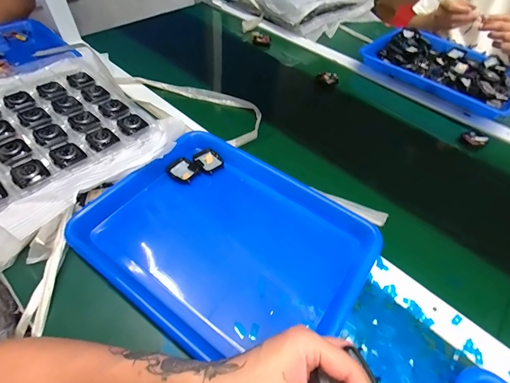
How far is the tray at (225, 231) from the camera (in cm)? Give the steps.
Opposite edges: (103, 193), (341, 331)
Real span ~ 36.0 cm
Apparent span = sqrt((341 - 103)**2 + (331 - 193)**2) = 275 px
Focal length ~ 290 px
Distance = focal length * real span / apparent span = 290 * 36.0 / 275 = 38.0 cm
